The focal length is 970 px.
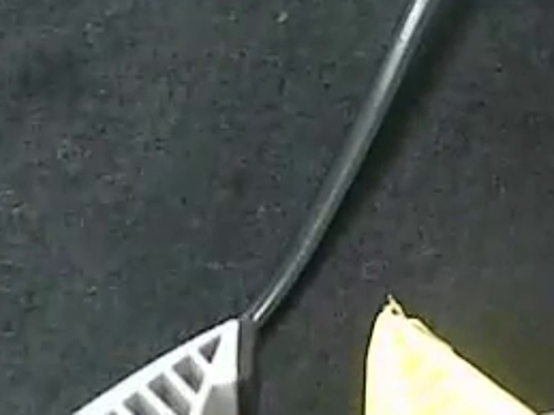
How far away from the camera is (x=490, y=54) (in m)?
0.176

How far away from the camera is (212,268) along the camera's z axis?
16.3cm

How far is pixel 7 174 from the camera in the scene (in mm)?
167

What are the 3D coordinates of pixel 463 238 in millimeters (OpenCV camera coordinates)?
(32, 5, 166)

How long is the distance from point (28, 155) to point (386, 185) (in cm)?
6.2

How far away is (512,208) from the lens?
168 mm

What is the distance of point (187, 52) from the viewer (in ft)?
0.573

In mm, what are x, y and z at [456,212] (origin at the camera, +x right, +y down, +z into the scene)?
(31, 1, 167)

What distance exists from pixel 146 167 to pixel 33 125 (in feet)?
0.070

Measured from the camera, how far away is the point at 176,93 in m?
0.172

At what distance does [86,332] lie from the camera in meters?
0.160

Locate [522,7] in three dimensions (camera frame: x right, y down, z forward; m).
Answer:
(0.045, -0.037, 0.179)

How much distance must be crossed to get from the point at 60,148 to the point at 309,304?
0.051m

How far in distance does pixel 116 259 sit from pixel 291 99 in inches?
1.64

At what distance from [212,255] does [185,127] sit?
0.024 m

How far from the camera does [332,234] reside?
0.166 m

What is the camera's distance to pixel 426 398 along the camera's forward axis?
0.381ft
